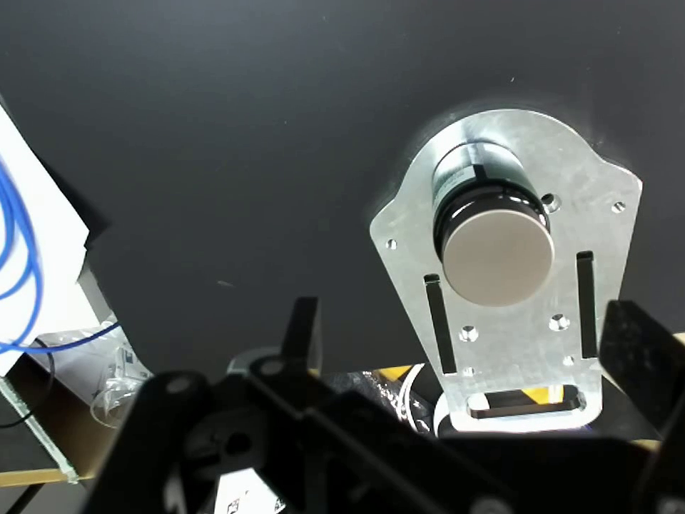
<question>What's the camera depth reading for the spot at pixel column 210, row 444 in meters? Answer in a sentence.</question>
<answer>The estimated depth of the spot at pixel column 210, row 444 from the camera is 0.110m.</answer>
<question>how far is the silver metal plate @ column 520, row 321 from the bottle @ column 495, row 246 in real life
Measure in meters. Answer in a sentence.</question>
<answer>Taking depth into account, the bottle @ column 495, row 246 and the silver metal plate @ column 520, row 321 are 0.174m apart.</answer>
<question>Please estimate how far the spot at pixel column 373, row 479 lies from the black table @ column 250, row 178. Measure in meters. Answer in a sentence.</question>
<answer>The vector from the spot at pixel column 373, row 479 to the black table @ column 250, row 178 has a length of 0.350m.</answer>
<question>What distance is the silver metal plate @ column 520, row 321 from the camera at in meters? Answer in a sentence.</question>
<answer>Relative to the camera, the silver metal plate @ column 520, row 321 sits at a depth of 0.407m.</answer>
<question>Would you say the black table @ column 250, row 178 is behind the bottle @ column 495, row 246, depth-wise, from the camera's view?</question>
<answer>yes</answer>
<question>What's the range from the camera to the spot at pixel column 134, row 345 in meters? Answer in a sentence.</question>
<answer>Looking through the camera, the spot at pixel column 134, row 345 is about 0.505m away.</answer>
<question>What's the depth to the spot at pixel column 252, row 40 in meters? Answer in a sentence.</question>
<answer>Along the camera's viewing axis, the spot at pixel column 252, row 40 is 0.360m out.</answer>
